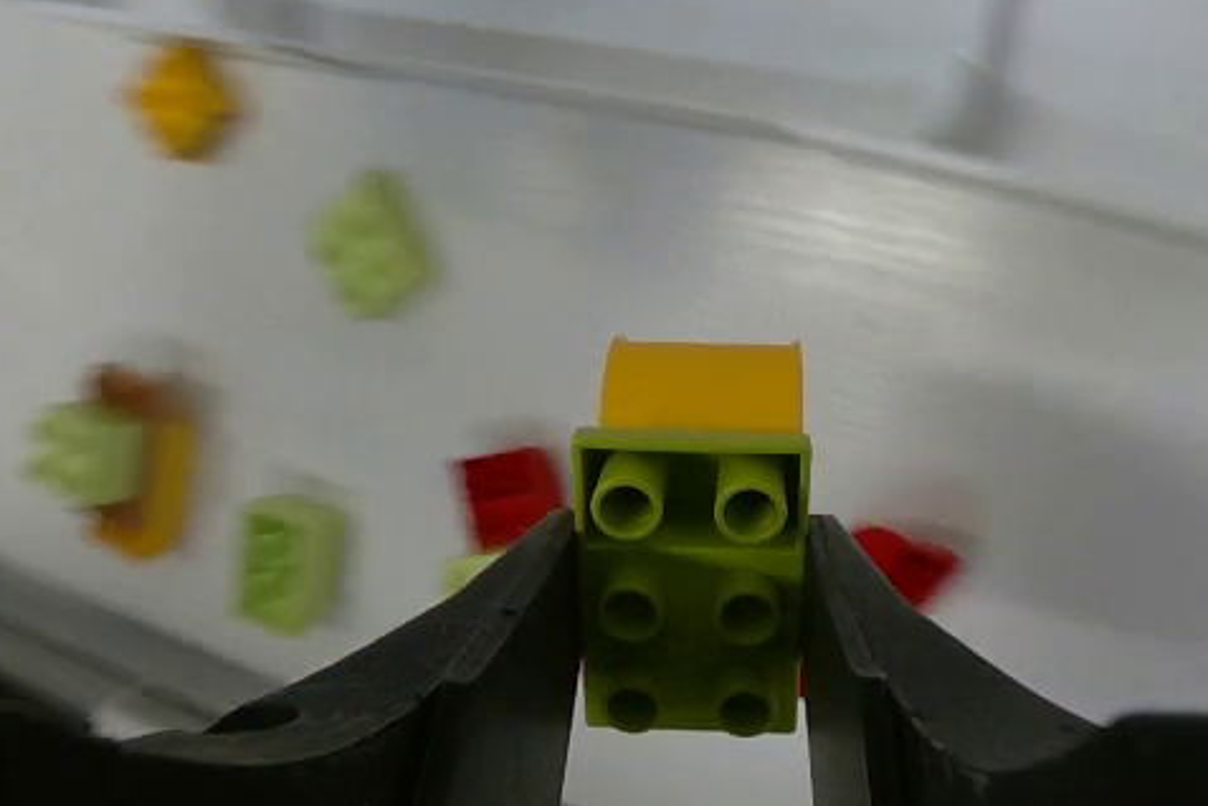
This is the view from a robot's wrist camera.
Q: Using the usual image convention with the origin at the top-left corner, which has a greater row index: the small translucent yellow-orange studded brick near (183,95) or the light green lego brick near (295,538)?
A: the light green lego brick
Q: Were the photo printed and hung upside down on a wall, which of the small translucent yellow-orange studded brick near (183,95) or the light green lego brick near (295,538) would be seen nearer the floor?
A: the small translucent yellow-orange studded brick
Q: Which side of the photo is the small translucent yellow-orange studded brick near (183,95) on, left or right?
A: left
